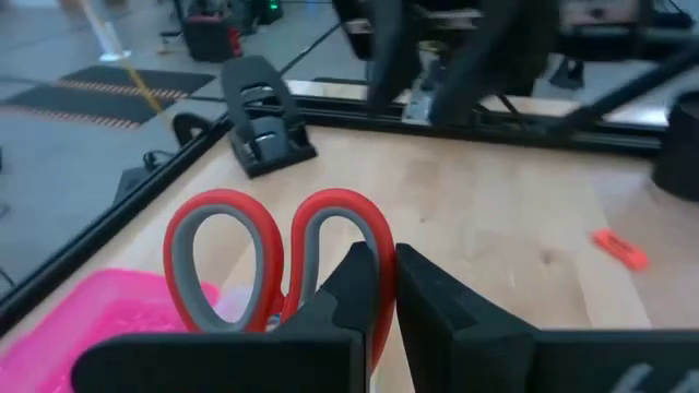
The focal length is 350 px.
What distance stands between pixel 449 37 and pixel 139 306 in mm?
330

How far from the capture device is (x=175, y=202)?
1.448 feet

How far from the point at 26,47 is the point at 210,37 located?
2.353 meters

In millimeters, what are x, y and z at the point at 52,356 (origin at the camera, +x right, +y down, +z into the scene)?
(-233, 122, 272)

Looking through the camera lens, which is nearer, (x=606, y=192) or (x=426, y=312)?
(x=426, y=312)

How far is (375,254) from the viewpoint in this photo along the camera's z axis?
0.322 feet

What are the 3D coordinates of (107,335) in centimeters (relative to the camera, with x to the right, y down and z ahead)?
(-20.2, 11.2, 29.0)

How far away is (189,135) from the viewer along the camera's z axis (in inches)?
22.19

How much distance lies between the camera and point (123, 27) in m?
4.104

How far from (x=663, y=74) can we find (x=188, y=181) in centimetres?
61.1

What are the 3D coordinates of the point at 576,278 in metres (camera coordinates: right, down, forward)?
(0.211, 0.075, 0.331)

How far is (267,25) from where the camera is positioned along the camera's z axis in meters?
4.291

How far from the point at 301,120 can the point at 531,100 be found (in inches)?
16.21

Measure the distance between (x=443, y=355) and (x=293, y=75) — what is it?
3191mm

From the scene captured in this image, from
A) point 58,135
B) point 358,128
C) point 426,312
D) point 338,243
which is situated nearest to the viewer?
point 426,312

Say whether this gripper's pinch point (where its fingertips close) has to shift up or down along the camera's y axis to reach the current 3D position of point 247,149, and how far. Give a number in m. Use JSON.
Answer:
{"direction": "up", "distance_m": 0.086}

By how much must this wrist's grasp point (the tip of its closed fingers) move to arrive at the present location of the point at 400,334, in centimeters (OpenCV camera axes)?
(3.0, 9.3, 18.5)

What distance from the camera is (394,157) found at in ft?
1.653

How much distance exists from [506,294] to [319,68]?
310.1 centimetres

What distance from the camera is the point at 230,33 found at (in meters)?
3.279

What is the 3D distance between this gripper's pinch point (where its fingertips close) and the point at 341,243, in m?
0.270

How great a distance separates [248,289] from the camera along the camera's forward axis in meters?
0.334

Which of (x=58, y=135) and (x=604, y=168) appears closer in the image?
(x=604, y=168)

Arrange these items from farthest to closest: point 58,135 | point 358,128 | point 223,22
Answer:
1. point 223,22
2. point 58,135
3. point 358,128

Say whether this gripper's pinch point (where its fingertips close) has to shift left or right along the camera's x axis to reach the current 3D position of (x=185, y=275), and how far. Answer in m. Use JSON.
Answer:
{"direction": "left", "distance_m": 0.064}

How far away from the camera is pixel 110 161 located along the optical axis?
208.6 cm

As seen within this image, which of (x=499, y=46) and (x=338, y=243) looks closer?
(x=499, y=46)
